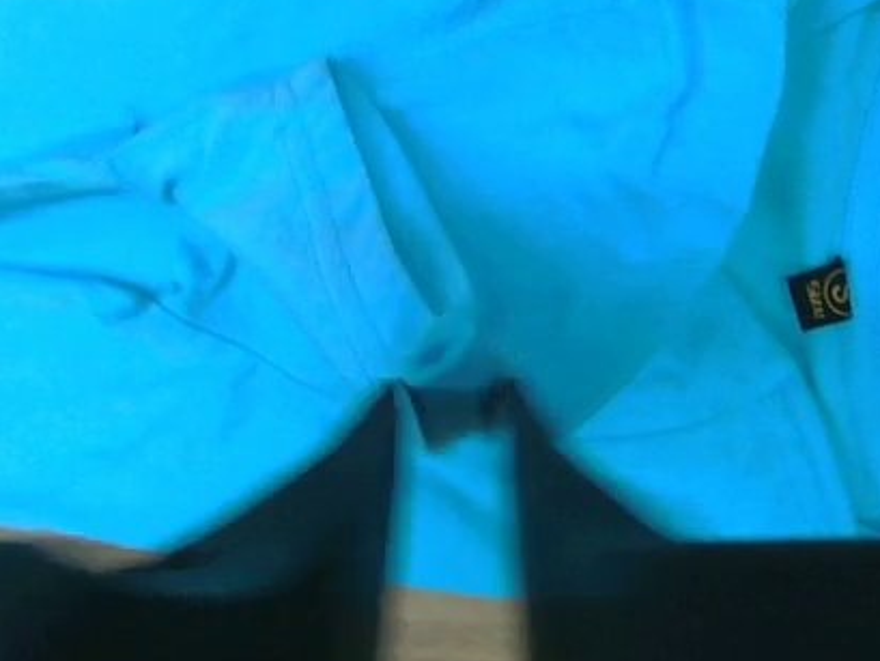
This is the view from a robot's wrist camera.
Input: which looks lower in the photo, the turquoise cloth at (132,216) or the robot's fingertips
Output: The robot's fingertips.
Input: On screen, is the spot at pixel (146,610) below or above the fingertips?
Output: Below.
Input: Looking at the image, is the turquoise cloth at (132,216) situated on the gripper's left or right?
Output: Left.
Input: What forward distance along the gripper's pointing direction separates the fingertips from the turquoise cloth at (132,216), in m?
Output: 0.131 meters.
